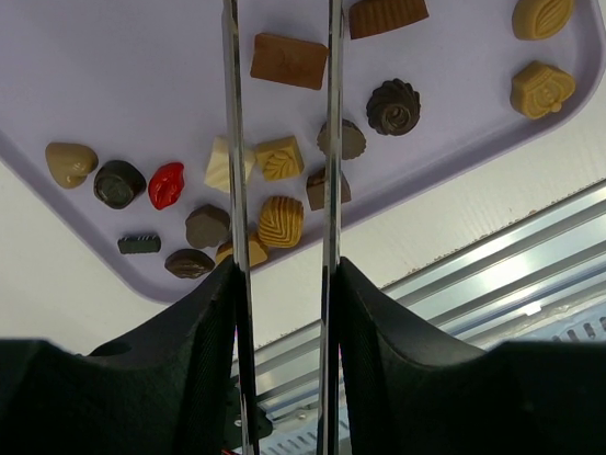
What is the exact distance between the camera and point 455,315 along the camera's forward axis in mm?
313

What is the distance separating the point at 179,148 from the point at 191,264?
0.256 ft

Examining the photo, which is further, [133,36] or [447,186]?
[447,186]

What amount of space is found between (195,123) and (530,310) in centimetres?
26.0

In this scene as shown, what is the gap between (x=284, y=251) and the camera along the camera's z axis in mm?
273

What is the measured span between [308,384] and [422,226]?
17.1cm

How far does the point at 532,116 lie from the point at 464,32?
0.180 ft

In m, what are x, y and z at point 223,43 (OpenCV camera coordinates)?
(-0.041, -0.094, 0.215)

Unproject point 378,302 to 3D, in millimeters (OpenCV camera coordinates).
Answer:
(18, 18, 103)

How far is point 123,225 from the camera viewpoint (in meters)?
0.279

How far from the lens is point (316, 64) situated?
206mm

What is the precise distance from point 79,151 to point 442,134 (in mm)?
209

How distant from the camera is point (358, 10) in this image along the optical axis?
19.2 cm

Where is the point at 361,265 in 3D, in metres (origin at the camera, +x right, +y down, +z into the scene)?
(0.039, 0.026, 0.293)

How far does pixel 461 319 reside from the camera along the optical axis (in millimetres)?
315

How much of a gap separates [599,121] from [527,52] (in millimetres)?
61

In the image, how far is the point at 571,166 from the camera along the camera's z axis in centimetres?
24.8

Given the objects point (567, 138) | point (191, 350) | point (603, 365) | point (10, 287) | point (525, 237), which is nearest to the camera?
point (603, 365)

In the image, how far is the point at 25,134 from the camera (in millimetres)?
247

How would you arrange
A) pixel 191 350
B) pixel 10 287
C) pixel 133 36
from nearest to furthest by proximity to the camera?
pixel 191 350
pixel 133 36
pixel 10 287

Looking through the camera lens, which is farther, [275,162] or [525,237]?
[525,237]

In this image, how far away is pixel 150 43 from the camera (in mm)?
218

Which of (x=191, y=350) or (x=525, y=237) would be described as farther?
(x=525, y=237)
